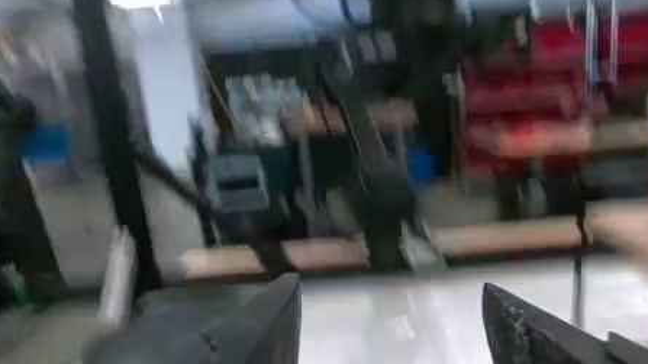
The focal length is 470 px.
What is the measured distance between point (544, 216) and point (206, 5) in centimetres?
324.4

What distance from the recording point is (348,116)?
65.5 centimetres

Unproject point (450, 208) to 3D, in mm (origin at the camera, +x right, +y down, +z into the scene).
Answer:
(932, 195, 3424)

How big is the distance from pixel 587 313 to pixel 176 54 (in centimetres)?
424.4

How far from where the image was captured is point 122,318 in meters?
0.60

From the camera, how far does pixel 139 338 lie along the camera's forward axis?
51.5 cm

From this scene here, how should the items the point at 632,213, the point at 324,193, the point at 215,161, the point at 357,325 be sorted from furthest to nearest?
the point at 324,193
the point at 215,161
the point at 357,325
the point at 632,213

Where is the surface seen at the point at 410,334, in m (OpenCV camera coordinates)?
(0.094, 0.164, 0.493)

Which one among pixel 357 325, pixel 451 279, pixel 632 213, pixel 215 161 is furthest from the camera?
pixel 215 161

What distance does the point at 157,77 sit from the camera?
4.26 m

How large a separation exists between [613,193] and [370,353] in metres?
2.69

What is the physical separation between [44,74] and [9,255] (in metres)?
3.76

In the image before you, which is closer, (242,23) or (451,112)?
(451,112)

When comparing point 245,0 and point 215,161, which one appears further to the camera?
point 245,0

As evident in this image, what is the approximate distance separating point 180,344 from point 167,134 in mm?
4050

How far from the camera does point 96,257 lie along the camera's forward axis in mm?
3521

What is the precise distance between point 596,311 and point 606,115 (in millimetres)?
2972

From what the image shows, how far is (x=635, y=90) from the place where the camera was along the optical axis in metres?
3.01

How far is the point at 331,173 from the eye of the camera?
9.641ft

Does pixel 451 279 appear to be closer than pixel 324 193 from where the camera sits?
Yes

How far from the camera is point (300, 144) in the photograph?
2.62m

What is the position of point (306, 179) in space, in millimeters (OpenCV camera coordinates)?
(-97, -13, 2707)

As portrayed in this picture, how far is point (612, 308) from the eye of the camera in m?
0.48
